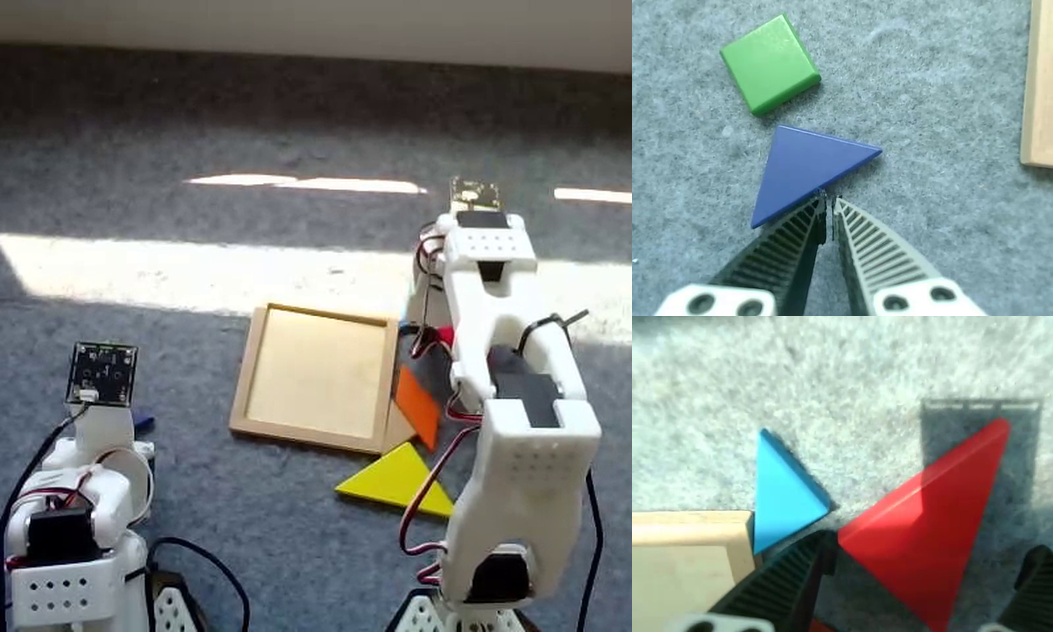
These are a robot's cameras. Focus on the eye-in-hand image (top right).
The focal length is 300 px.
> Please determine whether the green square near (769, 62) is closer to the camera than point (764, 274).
no
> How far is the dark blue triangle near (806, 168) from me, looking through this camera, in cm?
13 centimetres
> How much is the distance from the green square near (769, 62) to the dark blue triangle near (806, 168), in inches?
2 inches
